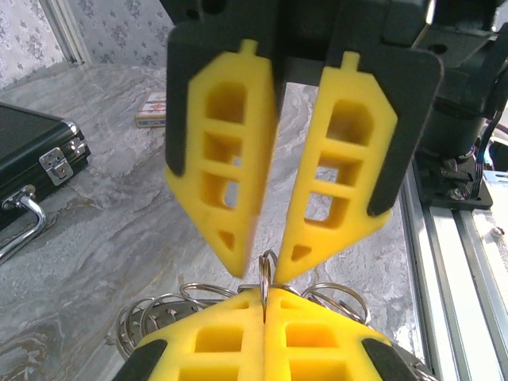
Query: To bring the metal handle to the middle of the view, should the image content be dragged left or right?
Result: right
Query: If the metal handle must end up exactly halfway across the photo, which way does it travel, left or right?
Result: right
